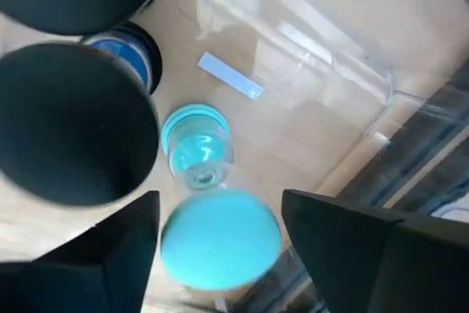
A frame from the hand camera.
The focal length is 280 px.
Operator: To wedge a folded napkin into the gap between the black cap at (63, 122) and the white rectangle, which side of the black cap at (63, 122) should it go against, from the camera's view: left or right? Return JSON.
Robot: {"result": "right"}
Operator: Trimming one side off the image so that the black cap at (63, 122) stays in, which side goes, the right or left? Return JSON.
Robot: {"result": "right"}
Operator: After applying np.flipud to the image, which would appear lower, the teal-green disc or the white rectangle? Return JSON.
Robot: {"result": "the white rectangle"}
Operator: If the white rectangle were moved to exactly where the teal-green disc is, would it look smaller in the photo? Return JSON.
Robot: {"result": "no"}
